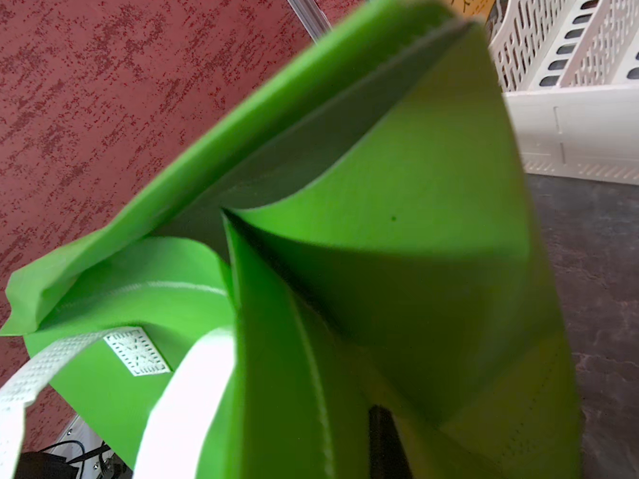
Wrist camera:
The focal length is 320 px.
Determine whether the surface at column 51, row 52 is located at a distance greater than 30 cm from the camera. Return a boolean.
True
Say how far the surface at column 567, row 116 is from the surface at column 244, row 4.
About 62.4 cm
Estimate depth: the surface at column 567, row 116.
About 21.8 cm
distance the surface at column 51, row 52 and the surface at column 243, row 18
About 30.2 cm
Can you tell how far the surface at column 244, row 4 is from the camera?
About 64.0 cm
What's the z-distance of the surface at column 243, row 18 from the camera?
About 64.5 cm
